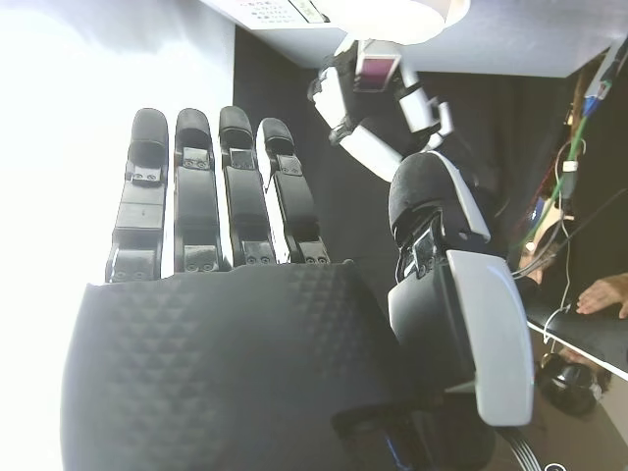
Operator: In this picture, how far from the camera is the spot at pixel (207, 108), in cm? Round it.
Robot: 57 cm
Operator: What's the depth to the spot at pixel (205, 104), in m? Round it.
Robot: 0.56 m
